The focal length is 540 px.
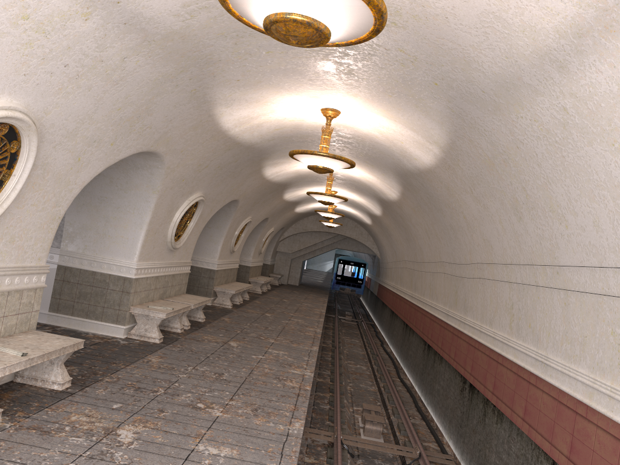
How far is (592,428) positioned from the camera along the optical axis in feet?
15.2

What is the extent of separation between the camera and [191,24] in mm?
4838

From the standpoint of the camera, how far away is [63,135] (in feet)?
17.1

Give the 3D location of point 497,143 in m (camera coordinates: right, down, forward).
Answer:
(1.95, -0.92, 5.59)

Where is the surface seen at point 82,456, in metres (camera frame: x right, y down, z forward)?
(-1.77, 1.74, 4.18)

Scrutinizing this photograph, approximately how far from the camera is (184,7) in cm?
453

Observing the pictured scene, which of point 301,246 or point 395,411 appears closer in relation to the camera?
point 395,411

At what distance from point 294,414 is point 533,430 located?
2.63 metres

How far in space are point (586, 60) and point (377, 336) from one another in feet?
62.0

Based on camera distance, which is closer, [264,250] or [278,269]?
[264,250]

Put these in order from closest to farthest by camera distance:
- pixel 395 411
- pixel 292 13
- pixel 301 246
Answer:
pixel 292 13 → pixel 395 411 → pixel 301 246

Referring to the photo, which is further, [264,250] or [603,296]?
[264,250]

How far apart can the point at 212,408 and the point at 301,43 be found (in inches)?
166

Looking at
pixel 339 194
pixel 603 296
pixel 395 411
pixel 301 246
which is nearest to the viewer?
pixel 603 296

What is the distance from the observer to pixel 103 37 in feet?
14.6

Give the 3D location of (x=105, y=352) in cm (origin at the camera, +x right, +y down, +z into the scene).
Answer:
(-287, 168, 752)

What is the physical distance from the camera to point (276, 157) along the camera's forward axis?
11297 mm

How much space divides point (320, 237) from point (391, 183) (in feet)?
53.5

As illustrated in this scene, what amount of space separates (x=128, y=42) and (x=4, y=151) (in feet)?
4.93

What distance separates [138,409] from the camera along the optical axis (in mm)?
5456

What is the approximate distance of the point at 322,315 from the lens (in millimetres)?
16888

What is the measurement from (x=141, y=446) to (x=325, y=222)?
1781cm

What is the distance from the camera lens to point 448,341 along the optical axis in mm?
10361
